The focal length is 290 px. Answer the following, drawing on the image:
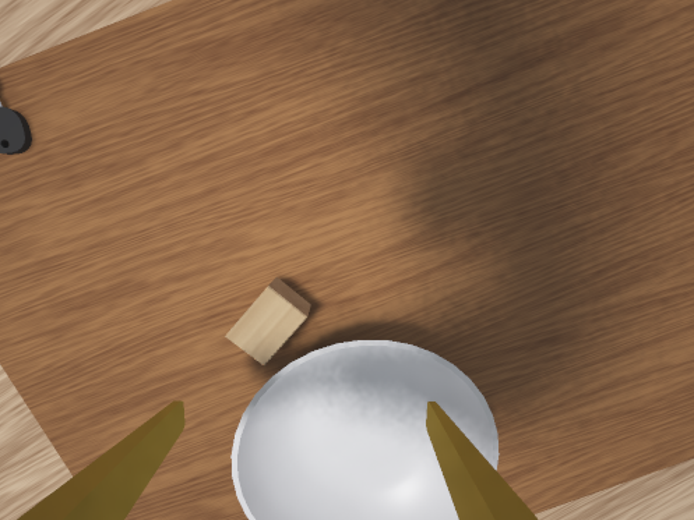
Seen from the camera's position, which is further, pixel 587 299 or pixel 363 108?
pixel 587 299

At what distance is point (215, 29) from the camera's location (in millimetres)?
147

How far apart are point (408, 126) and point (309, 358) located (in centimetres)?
13.2

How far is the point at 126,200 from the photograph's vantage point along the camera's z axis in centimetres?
15.8

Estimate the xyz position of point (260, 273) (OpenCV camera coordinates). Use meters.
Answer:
(-0.049, 0.008, 0.167)

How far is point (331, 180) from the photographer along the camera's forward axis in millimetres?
160

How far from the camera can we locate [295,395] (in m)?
0.169

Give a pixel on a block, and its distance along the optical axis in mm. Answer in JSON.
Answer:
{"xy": [270, 321], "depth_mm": 149}

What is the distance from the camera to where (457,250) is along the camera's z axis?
0.554 feet

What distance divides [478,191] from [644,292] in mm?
124

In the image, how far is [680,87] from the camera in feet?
0.522

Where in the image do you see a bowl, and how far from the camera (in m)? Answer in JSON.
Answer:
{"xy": [355, 441], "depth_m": 0.182}

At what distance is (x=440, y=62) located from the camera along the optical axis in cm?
15.3

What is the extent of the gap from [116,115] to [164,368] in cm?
14.1

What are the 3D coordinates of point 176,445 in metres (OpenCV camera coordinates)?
(-0.106, 0.116, 0.182)

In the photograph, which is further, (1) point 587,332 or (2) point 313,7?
(1) point 587,332

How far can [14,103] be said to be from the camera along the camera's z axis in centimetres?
14.9

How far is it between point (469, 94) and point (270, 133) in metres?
0.108
